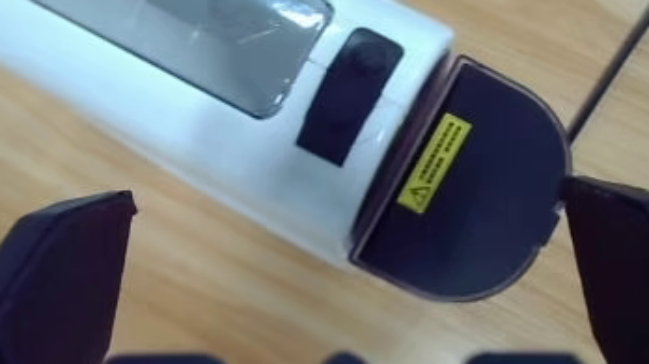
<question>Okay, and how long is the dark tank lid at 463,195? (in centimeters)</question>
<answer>10.1</answer>
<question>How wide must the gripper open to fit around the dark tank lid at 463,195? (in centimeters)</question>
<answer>6.7</answer>
